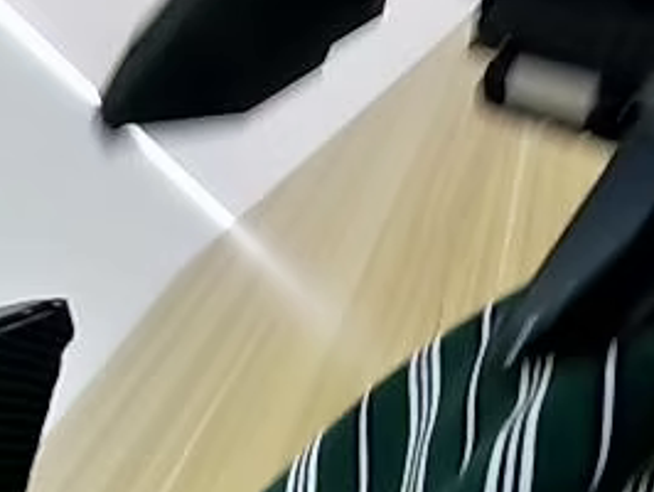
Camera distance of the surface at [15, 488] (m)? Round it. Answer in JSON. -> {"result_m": 0.09}
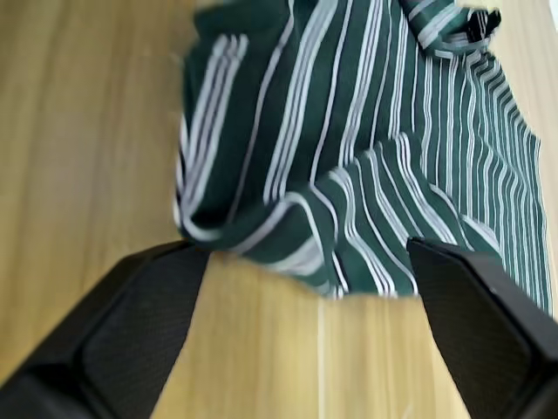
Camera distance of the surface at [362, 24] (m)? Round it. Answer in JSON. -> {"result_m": 0.17}
